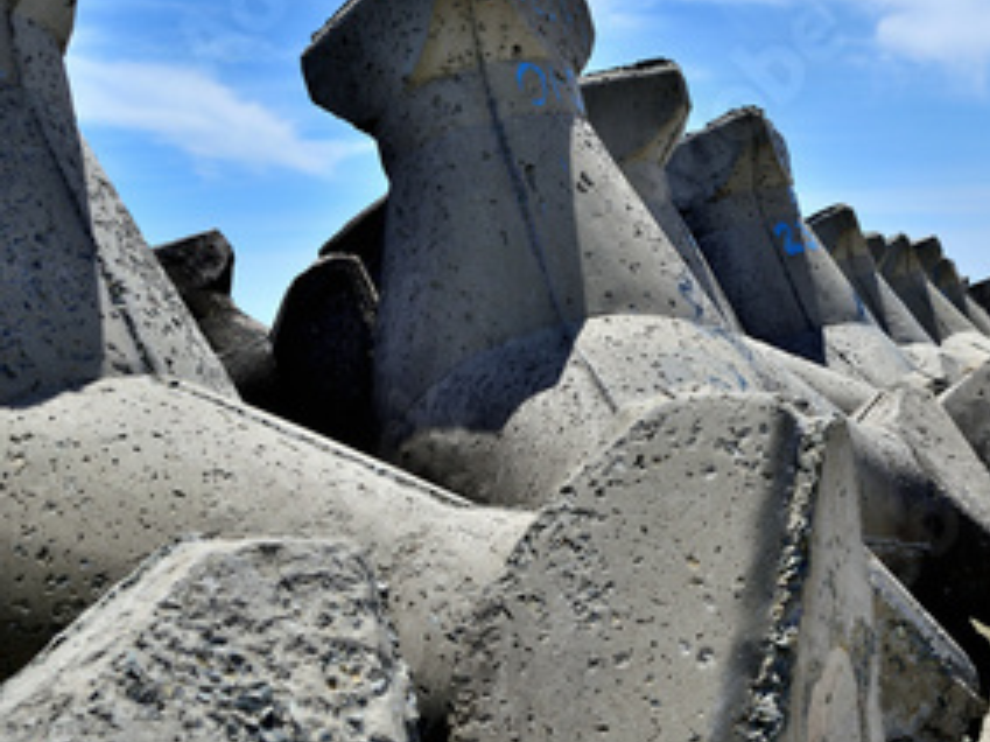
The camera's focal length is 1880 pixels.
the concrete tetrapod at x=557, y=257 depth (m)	4.06
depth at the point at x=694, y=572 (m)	2.50
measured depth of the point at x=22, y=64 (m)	3.43
